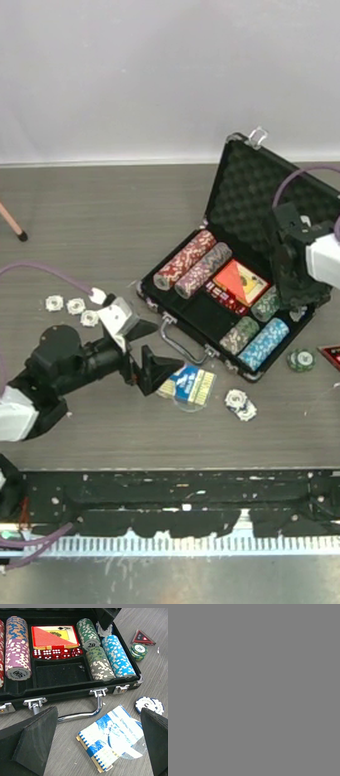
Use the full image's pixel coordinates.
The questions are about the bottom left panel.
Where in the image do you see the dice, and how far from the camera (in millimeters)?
(56, 653), 305 millimeters

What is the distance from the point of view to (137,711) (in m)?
0.283

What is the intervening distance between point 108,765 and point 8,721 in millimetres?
169

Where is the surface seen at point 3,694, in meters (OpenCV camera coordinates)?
(-0.115, 0.003, 0.231)

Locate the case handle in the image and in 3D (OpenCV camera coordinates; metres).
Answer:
(83, 714), at (-0.001, 0.039, 0.260)

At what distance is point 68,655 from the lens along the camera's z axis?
0.312 m

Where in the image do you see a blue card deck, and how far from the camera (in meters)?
(110,737), 0.228 meters

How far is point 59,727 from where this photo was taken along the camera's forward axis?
25.5cm

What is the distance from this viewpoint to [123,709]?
0.259 metres

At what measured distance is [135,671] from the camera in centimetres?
30.1

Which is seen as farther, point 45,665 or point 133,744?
point 45,665

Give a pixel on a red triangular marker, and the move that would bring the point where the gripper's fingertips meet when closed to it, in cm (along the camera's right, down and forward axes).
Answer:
(143, 637), offset (14.9, -16.8, 25.0)

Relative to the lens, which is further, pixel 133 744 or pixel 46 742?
pixel 133 744

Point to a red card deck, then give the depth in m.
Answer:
(55, 636), 0.329 m

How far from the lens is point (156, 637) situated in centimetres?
41.9

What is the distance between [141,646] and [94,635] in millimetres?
122

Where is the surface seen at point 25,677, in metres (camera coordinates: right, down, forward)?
(-0.102, -0.025, 0.280)

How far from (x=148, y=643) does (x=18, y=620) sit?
12.38 inches

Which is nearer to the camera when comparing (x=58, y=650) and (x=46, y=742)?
(x=46, y=742)

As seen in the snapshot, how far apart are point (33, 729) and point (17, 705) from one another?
160mm

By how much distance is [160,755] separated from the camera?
0.314 feet

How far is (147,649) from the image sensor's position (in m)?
0.387
